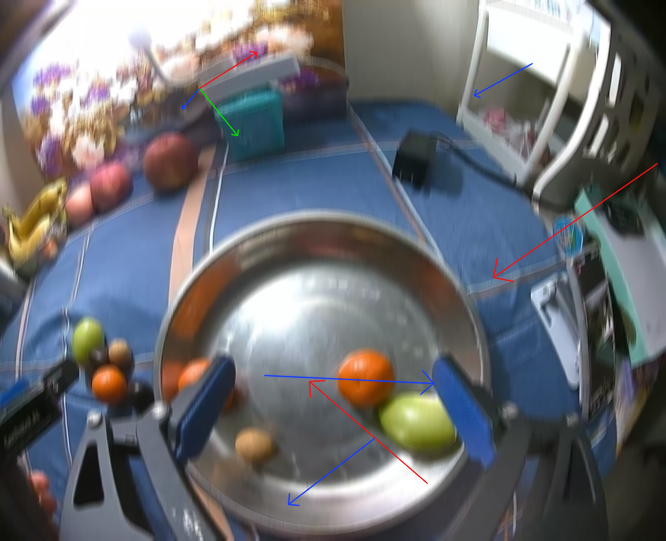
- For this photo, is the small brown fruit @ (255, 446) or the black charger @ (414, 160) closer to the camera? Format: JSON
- {"result": "small brown fruit"}
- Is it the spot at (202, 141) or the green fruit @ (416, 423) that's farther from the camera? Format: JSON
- {"result": "spot at (202, 141)"}
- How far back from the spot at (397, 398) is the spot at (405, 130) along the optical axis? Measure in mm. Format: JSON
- {"result_mm": 178}
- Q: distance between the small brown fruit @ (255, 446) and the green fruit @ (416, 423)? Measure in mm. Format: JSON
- {"result_mm": 101}
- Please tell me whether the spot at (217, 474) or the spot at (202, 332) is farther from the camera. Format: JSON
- {"result": "spot at (202, 332)"}
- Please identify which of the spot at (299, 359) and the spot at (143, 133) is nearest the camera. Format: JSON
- {"result": "spot at (299, 359)"}
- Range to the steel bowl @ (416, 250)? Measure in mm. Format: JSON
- {"result_mm": 186}
